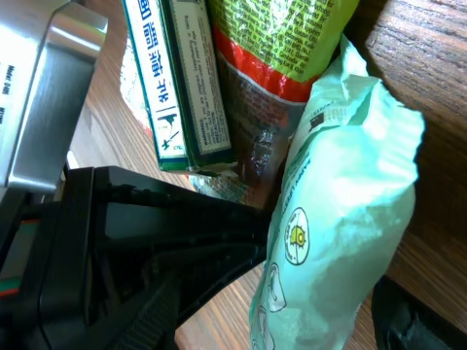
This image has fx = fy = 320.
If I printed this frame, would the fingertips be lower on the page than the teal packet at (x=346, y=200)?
yes
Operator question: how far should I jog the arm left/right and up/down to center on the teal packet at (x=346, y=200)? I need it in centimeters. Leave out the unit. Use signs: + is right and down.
[1.7, -3.5]
